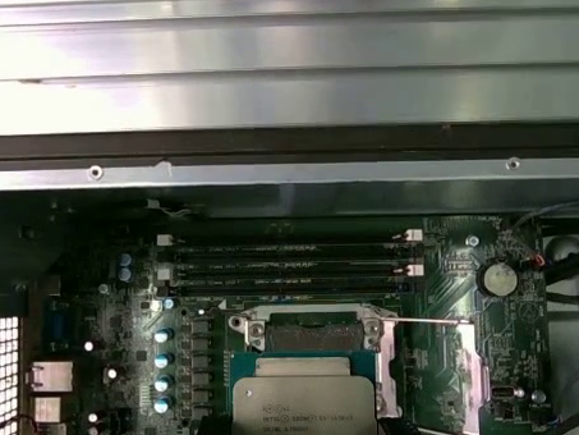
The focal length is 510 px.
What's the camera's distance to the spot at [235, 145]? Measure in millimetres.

Around 169 millimetres

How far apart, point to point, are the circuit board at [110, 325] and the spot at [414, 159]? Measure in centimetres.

Around 22.0 centimetres

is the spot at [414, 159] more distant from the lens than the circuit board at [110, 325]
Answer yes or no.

No

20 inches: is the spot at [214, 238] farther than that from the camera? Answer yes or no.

No

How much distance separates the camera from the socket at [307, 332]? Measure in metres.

Around 0.303 metres

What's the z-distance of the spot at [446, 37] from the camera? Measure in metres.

Around 0.341 metres

